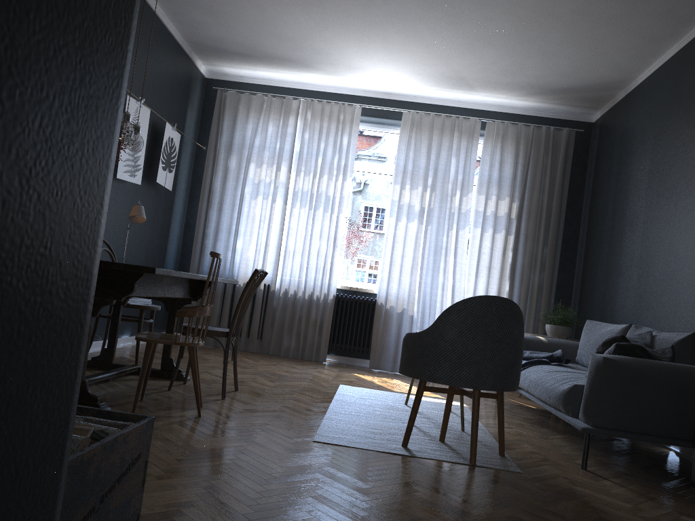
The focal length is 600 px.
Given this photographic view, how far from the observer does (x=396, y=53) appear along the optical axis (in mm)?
5553

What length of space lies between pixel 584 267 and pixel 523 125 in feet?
5.32

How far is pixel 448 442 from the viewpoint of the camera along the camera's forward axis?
326 centimetres

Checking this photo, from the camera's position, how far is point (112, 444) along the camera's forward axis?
4.38ft

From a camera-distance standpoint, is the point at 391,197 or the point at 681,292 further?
the point at 391,197

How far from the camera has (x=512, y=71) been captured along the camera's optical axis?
5592 mm

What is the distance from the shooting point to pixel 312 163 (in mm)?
6474

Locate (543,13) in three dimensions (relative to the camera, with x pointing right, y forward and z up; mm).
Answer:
(1463, 4481, 1909)

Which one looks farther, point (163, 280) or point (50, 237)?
point (163, 280)

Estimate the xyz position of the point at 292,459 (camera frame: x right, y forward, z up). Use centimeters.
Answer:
(-23, 253, -80)

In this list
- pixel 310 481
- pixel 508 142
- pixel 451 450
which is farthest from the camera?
pixel 508 142

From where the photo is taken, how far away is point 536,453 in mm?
3302

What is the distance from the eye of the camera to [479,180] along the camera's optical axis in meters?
6.37

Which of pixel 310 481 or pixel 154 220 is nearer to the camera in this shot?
pixel 310 481

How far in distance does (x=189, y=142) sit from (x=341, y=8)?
2491mm

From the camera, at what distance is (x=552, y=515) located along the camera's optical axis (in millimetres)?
2251

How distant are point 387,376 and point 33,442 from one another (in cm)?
513

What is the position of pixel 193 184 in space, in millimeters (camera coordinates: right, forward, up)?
(-1720, 6705, 958)

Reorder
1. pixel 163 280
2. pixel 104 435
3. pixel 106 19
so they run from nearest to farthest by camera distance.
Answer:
pixel 106 19
pixel 104 435
pixel 163 280

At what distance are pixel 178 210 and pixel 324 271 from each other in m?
1.71

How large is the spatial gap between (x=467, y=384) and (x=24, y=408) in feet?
7.55

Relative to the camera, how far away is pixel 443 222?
630 centimetres

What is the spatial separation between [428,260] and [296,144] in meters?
1.89
